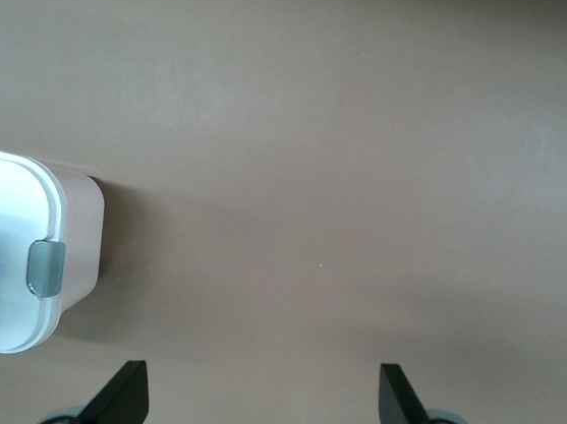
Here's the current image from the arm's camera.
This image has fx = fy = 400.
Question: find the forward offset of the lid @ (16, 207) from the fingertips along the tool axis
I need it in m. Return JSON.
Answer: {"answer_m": 0.290}

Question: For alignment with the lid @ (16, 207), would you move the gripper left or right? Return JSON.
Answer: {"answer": "left"}

